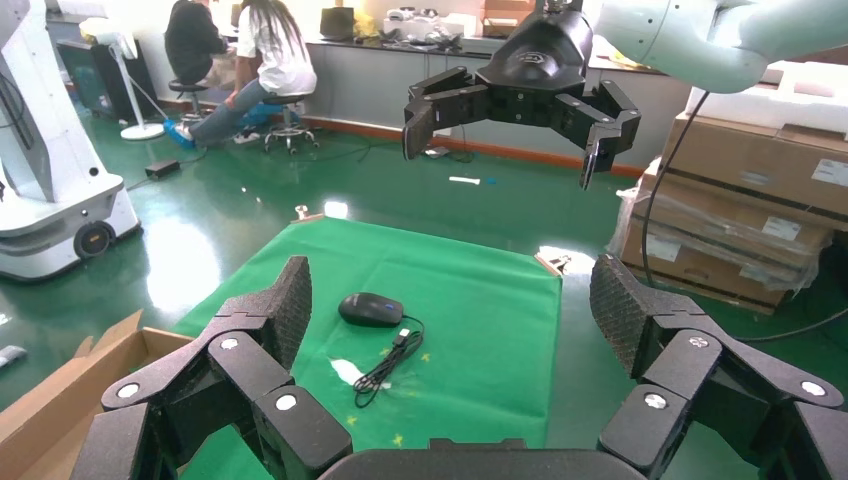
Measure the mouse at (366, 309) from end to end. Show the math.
Actual span ≈ 10.3 cm
Edges: (339, 306), (402, 314)
Apparent span = √((402 − 339)² + (314 − 306)²) = 64 px
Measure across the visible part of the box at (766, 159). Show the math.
Actual span ≈ 13.3 cm
Edges: (756, 205), (774, 129)
Apparent span = √((774 − 756)² + (205 − 129)²) = 78 px
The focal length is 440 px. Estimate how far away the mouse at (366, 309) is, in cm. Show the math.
Depth = focal length × actual span ÷ apparent span = 440 × 10.3 ÷ 64 = 70.8 cm
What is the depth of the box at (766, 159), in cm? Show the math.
Depth = focal length × actual span ÷ apparent span = 440 × 13.3 ÷ 78 = 75.0 cm
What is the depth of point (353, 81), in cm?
194.5
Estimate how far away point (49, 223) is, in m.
0.911
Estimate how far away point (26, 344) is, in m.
0.767
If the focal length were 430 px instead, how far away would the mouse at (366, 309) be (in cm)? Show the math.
Depth = focal length × actual span ÷ apparent span = 430 × 10.3 ÷ 64 = 69.2 cm
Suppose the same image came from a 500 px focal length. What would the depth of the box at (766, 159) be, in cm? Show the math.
Depth = focal length × actual span ÷ apparent span = 500 × 13.3 ÷ 78 = 85.3 cm
